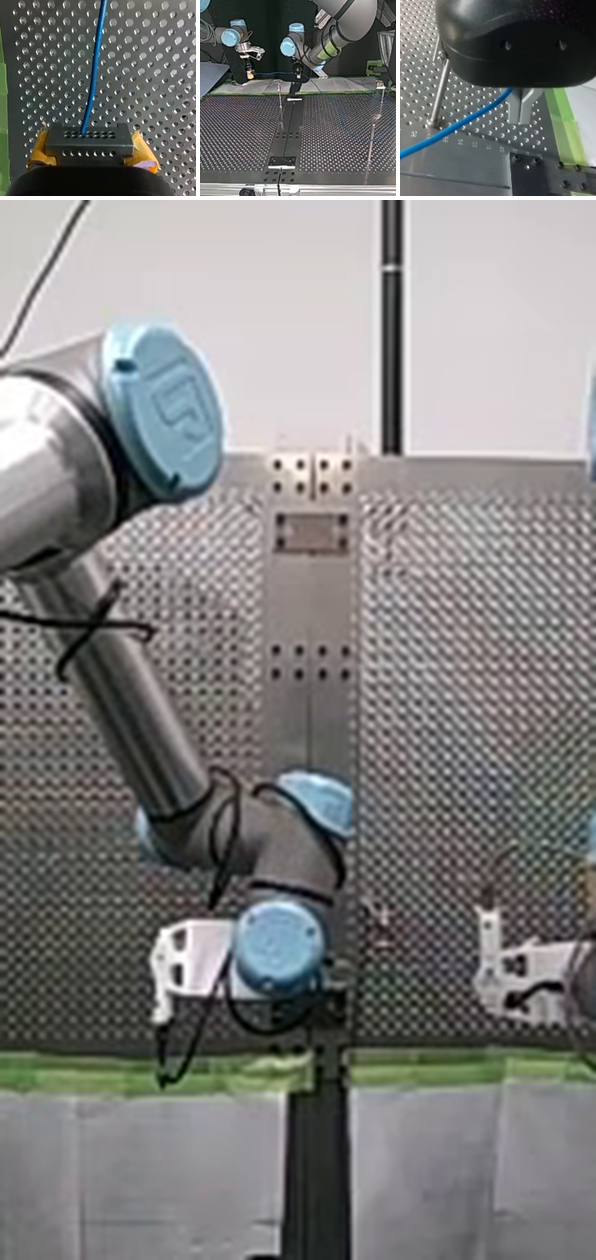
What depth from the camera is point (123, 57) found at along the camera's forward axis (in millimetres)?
321

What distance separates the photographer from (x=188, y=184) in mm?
366

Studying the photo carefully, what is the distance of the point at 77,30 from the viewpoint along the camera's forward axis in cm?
32.0

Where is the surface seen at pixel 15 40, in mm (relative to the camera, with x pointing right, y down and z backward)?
(-113, -79, -336)

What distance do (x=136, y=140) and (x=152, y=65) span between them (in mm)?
211

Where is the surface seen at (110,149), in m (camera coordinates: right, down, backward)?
(0.006, 0.024, -0.113)

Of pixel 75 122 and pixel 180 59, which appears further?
pixel 75 122

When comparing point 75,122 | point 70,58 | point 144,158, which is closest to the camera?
point 144,158

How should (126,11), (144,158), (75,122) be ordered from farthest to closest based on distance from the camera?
(75,122) → (126,11) → (144,158)

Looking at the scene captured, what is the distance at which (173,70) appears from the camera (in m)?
0.321

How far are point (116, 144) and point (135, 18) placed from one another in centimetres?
22.8

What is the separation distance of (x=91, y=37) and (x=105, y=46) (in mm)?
21

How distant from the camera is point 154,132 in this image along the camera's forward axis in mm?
347

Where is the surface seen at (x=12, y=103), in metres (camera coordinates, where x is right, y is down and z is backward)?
(-0.129, 0.008, -0.367)

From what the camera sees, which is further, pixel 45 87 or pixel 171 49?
pixel 45 87

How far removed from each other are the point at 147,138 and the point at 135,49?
0.126 m

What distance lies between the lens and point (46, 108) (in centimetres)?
36.1

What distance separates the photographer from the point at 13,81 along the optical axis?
0.355m

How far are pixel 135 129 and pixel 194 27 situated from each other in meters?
0.151

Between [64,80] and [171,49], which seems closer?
[171,49]

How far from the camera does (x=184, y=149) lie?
13.73 inches

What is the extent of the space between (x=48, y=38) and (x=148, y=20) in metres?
0.129

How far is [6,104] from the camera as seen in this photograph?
36.9 cm
